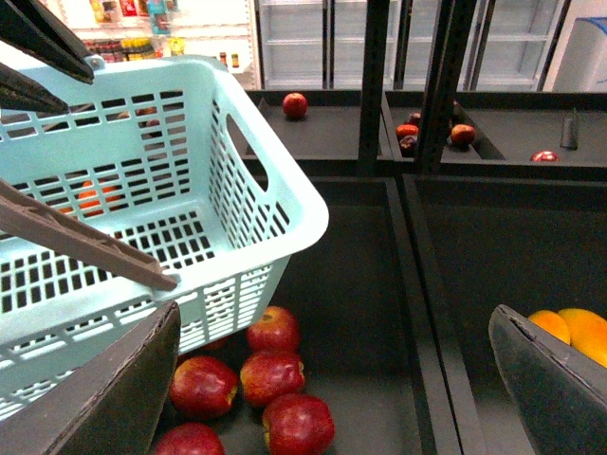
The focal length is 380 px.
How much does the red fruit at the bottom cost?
Can't tell from the photo.
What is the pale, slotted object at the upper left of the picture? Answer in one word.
Basket
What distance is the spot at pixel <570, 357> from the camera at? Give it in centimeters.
The spot at pixel <570, 357> appears at a camera distance of 7.7 centimeters.
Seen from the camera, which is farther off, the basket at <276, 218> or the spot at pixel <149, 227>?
From the camera's viewpoint, the farther of the basket at <276, 218> and the spot at pixel <149, 227> is the spot at pixel <149, 227>.
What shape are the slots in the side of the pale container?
They are narrow, elongated vertical slots.
